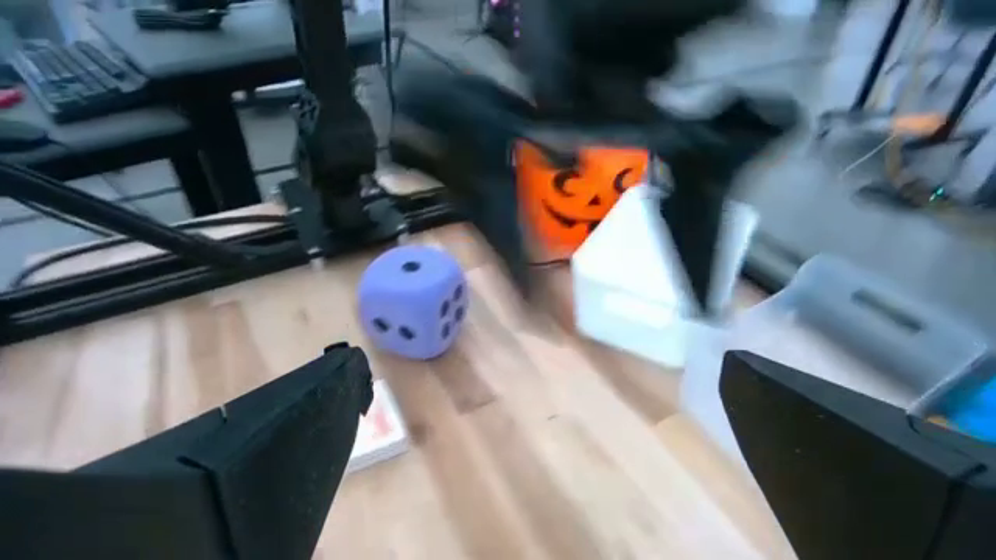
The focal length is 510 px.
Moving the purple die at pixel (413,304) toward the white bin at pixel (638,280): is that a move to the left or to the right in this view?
right

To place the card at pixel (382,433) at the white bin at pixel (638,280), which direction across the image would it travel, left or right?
right

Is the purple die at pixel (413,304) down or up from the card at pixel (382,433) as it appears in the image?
up

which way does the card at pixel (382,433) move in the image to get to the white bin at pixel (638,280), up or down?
up

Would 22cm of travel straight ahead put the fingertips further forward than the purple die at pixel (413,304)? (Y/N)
N.

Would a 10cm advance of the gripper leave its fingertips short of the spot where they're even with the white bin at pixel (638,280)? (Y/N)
Y.

